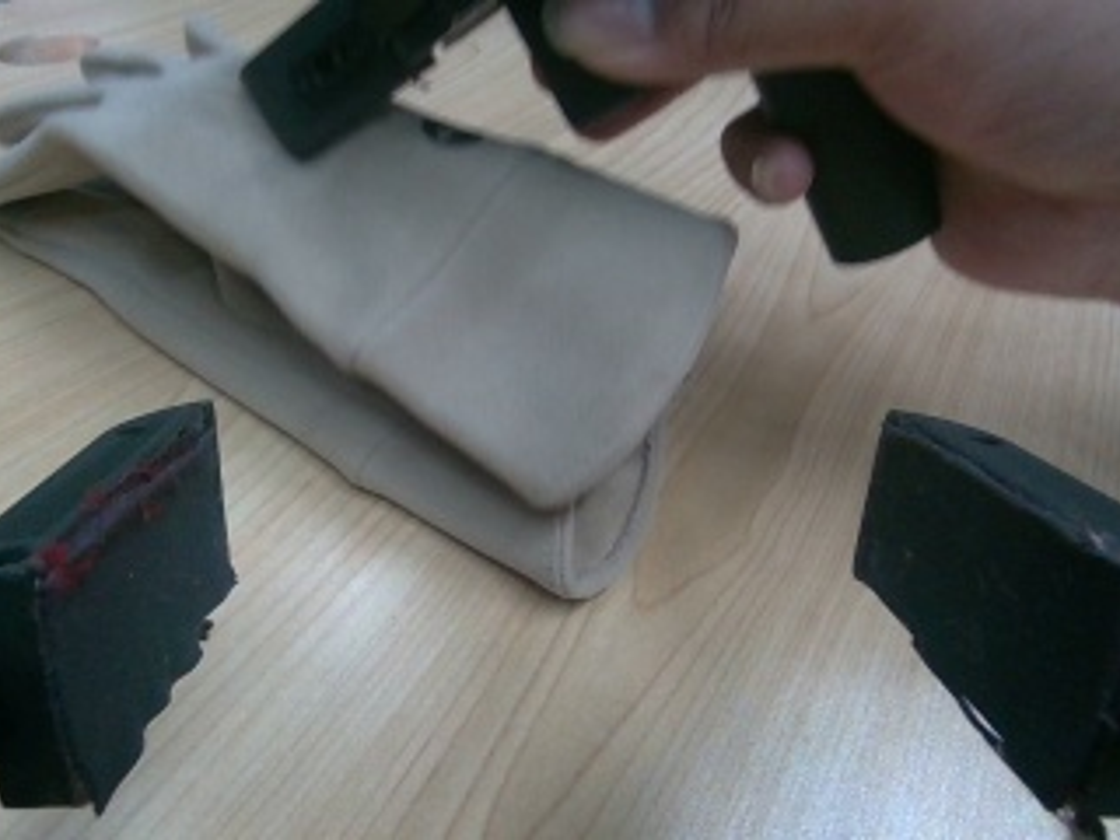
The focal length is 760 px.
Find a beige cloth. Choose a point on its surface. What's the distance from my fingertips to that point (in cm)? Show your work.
Where the fingertips would meet: pixel (537, 471), depth ~ 11.4 cm
Beige cloth: pixel (460, 330), depth ~ 17.0 cm
Forward = object depth - fingertip depth = 17.0 - 11.4 = 5.6 cm
Right of the fingertips ~ -1.2 cm
Down from the fingertips ~ -2.8 cm
Total distance = sqrt(forward**2 + right**2 + down**2) = sqrt(5.6**2 + (-1.2)**2 + (-2.8)**2) = 6.4 cm
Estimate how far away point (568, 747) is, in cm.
13.9
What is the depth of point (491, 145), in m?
0.174
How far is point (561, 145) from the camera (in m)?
0.320
